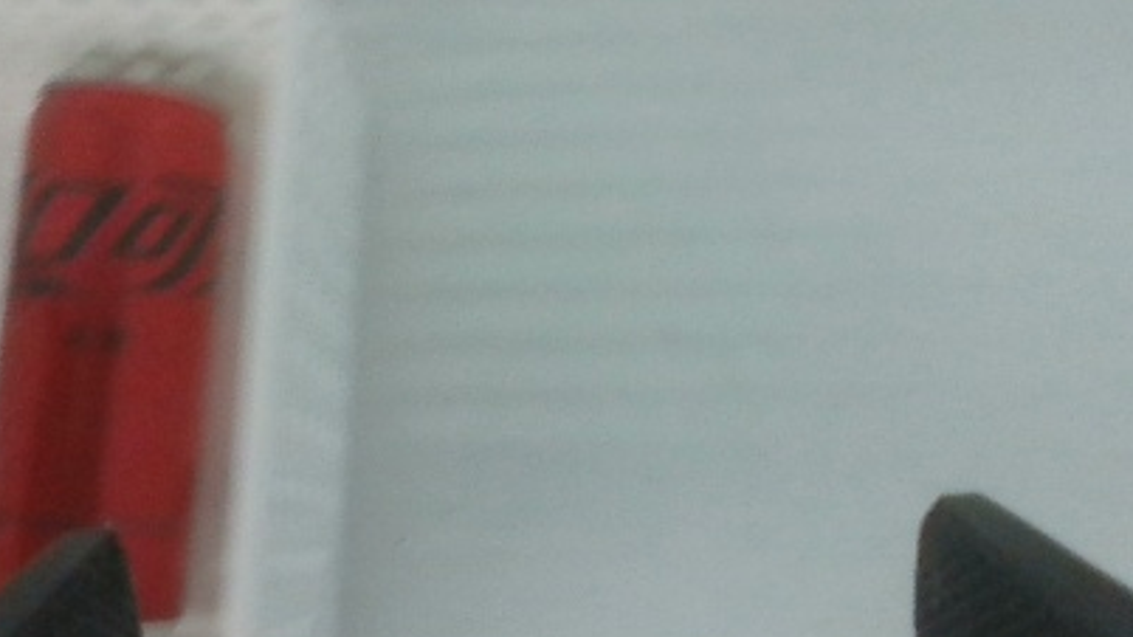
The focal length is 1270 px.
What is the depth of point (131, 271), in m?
0.33
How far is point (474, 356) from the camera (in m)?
0.39
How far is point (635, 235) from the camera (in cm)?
39.6
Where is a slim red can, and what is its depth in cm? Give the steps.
Position in the image: (119, 365)
Edges: (2, 336), (209, 362)
Size in pixels = sqrt((209 - 2)^2 + (362 - 336)^2) = 209 px
Physical size ≈ 5.2 cm
Depth = focal length * physical size / size in pixels = 1270 * 5.2 / 209 = 31.6 cm
